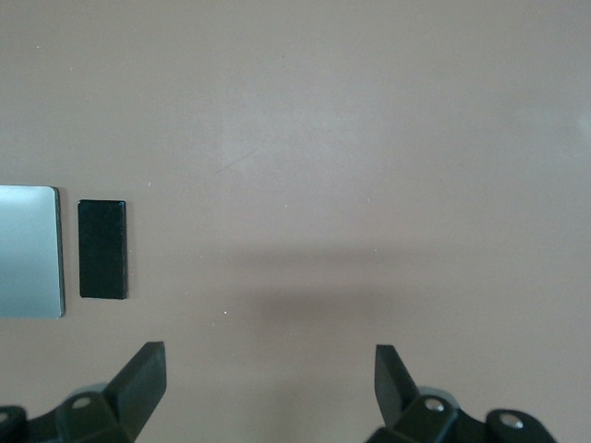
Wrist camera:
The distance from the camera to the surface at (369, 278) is 565 mm.
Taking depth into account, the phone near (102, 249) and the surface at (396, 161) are 478 mm apart.
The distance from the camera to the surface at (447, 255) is 560 mm.
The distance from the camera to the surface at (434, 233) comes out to 556 mm.
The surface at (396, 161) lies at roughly 545 mm from the camera.
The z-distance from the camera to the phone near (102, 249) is 557 mm.
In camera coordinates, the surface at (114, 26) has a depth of 528 mm.
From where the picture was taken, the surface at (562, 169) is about 544 mm away.
